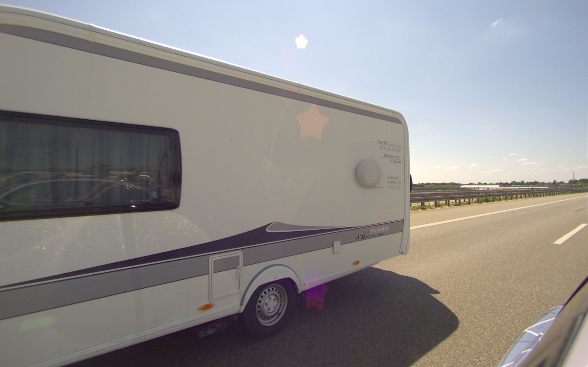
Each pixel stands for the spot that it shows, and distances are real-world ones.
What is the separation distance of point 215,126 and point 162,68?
0.58 m

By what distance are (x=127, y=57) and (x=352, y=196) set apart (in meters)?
2.74

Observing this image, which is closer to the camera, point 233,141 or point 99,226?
point 99,226

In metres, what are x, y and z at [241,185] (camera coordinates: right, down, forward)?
(-0.46, 0.05, 2.85)

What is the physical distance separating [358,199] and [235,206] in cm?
178

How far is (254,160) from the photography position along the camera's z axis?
2848 millimetres

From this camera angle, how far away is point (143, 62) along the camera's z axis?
7.19ft

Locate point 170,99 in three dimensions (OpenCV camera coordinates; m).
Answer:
(-0.92, -0.59, 2.33)

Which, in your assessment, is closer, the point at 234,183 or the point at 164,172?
the point at 164,172

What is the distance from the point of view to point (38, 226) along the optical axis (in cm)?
179

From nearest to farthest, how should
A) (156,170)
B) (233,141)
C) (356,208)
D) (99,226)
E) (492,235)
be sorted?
(99,226) < (156,170) < (233,141) < (356,208) < (492,235)

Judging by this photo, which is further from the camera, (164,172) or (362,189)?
(362,189)

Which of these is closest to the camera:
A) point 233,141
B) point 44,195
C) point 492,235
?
point 44,195

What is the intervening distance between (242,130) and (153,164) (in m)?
0.80

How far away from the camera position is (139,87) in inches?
86.0

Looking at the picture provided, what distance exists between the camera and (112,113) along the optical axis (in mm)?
2091

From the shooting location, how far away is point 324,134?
3.48 meters

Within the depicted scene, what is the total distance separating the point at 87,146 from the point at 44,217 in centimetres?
48

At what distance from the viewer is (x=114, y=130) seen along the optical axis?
6.84 feet

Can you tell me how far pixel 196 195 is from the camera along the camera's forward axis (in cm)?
256

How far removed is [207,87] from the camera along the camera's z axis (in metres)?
2.55

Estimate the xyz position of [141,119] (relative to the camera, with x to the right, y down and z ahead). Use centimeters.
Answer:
(-107, -42, 220)

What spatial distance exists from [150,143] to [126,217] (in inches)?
22.1
